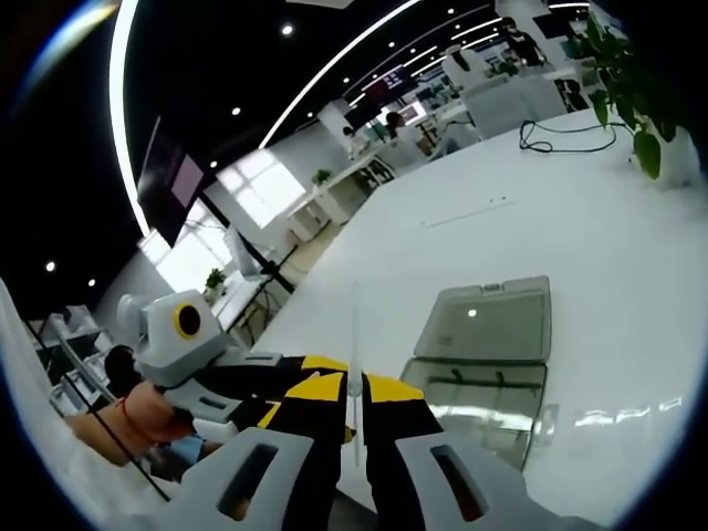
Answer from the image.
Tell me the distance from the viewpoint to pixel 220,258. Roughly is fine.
426 cm
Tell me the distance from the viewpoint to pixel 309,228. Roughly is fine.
491 cm
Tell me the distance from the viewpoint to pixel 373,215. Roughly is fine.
93 cm
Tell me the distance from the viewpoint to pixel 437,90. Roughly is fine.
442 cm
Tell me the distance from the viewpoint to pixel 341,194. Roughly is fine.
392 cm
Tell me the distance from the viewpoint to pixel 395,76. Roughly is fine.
192 cm
